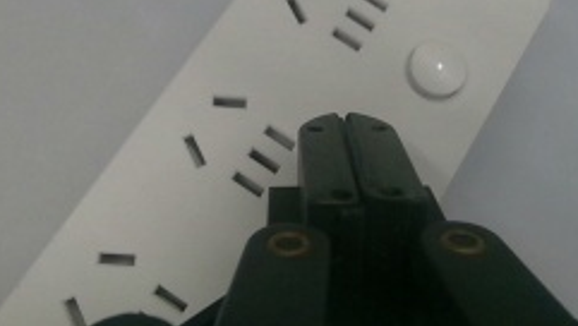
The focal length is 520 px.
Input: For a robot that picked up the round white button, which way would it carry it to reach the strip, left or right in the frame?
Output: left
Input: Is the round white button narrow enough to go between the gripper's fingers at their full opening of 0.03 meters?
Output: Yes
